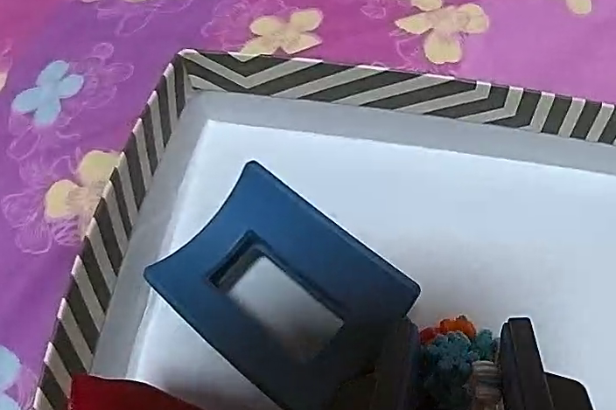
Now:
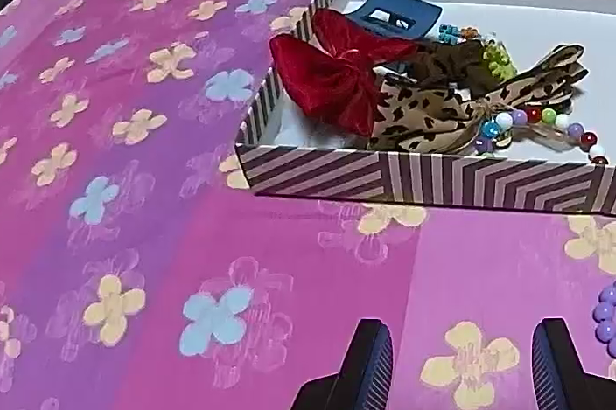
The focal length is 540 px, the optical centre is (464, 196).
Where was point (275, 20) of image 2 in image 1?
[61, 182]
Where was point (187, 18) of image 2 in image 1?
out of view
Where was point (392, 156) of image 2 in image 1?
out of view
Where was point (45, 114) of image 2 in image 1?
out of view
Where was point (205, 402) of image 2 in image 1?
out of view
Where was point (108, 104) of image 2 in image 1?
out of view
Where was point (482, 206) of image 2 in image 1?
out of view
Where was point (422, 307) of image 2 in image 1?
out of view
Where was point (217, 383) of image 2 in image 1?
out of view
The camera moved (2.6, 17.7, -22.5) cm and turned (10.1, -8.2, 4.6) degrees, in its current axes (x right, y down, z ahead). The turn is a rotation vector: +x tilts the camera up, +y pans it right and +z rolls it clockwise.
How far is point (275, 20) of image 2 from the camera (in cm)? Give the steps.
In image 1: (61, 182)
Lens distortion: too large to triangulate
Depth by eye ≈ 40.0 cm
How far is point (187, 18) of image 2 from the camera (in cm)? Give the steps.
In image 1: out of view, so can't triangulate
Depth by eye ≈ 43.2 cm
